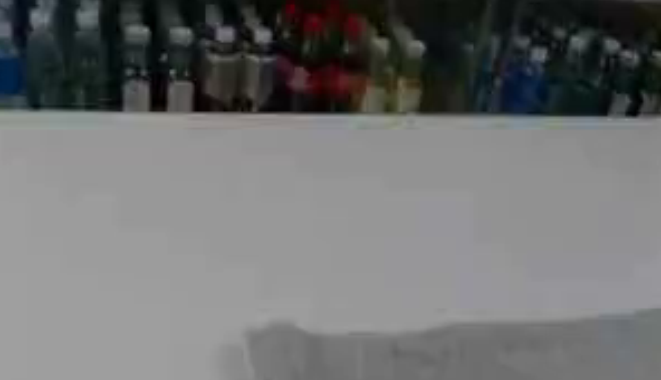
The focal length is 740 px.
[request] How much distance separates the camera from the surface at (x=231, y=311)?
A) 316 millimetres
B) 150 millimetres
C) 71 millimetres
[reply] A
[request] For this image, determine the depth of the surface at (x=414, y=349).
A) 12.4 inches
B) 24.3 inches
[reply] A
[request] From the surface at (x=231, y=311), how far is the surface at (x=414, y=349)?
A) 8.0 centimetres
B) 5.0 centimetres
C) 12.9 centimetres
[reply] A
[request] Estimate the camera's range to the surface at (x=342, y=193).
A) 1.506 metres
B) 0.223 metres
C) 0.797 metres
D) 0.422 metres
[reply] D
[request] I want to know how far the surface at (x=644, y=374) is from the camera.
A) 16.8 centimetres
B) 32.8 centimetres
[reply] B
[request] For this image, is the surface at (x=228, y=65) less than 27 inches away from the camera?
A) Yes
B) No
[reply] B
